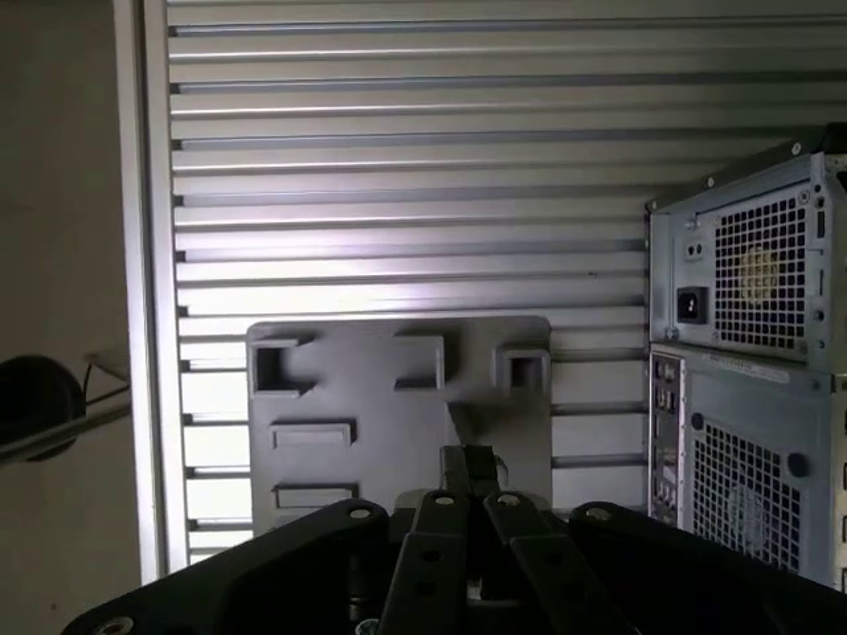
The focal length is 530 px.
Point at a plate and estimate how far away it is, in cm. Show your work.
Position in the image: (359, 384)
Edge pixels: (252, 429), (551, 418)
Size in pixels = √((551 − 252)² + (429 − 418)²) = 299 px
Actual size ≈ 21.4 cm
Distance from the camera = focal length × actual size ÷ size in pixels = 530 × 21.4 ÷ 299 = 37.9 cm
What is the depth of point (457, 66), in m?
0.367
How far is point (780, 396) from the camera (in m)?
0.239
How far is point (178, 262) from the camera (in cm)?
37.5
